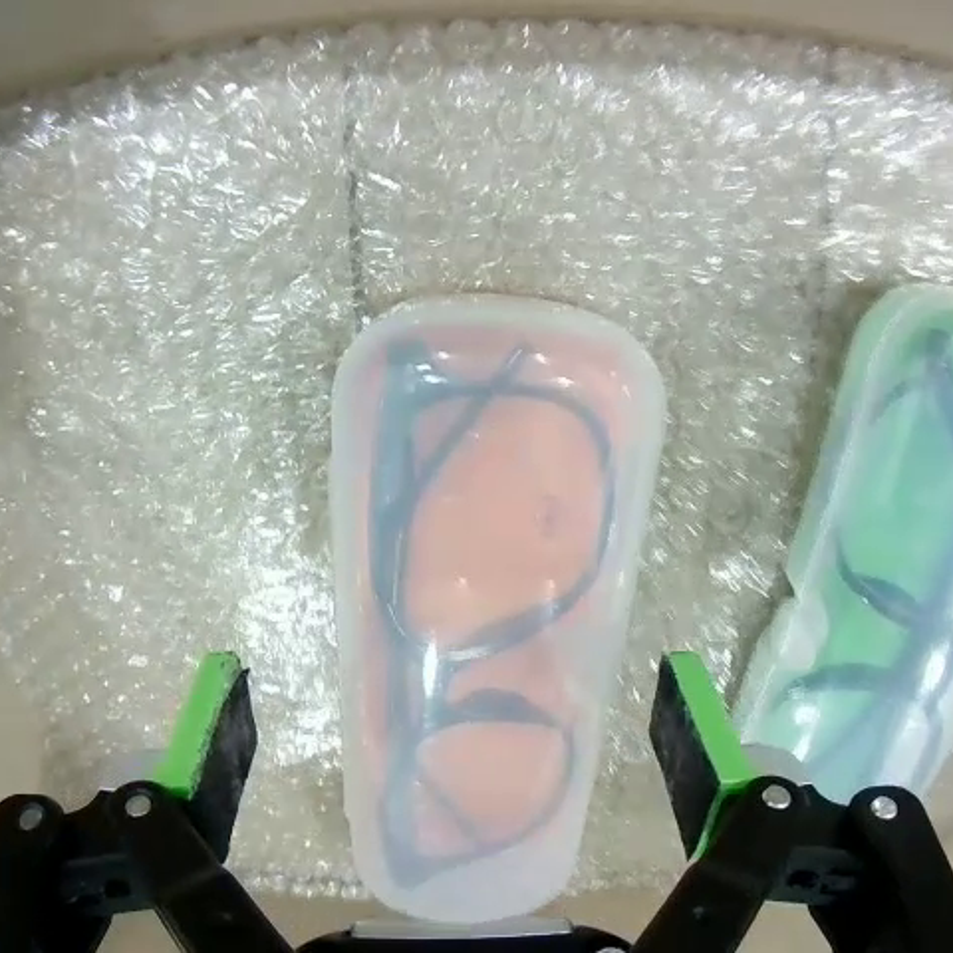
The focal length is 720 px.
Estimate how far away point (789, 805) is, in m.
0.091
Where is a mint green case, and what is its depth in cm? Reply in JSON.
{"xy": [940, 539], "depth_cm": 13.6}
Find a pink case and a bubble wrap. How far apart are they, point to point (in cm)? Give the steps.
Pink case: pixel (493, 654), depth: about 17.4 cm
Bubble wrap: pixel (126, 358), depth: about 14.6 cm
Gap across the image: about 10.9 cm
Depth gap = 17.4 - 14.6 = 2.8 cm
Straight-line distance = sqrt(gap across the image^2 + depth gap^2) = sqrt(10.9^2 + 2.8^2) = 11.3 cm
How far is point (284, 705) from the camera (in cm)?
18.3
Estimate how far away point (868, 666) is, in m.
0.149
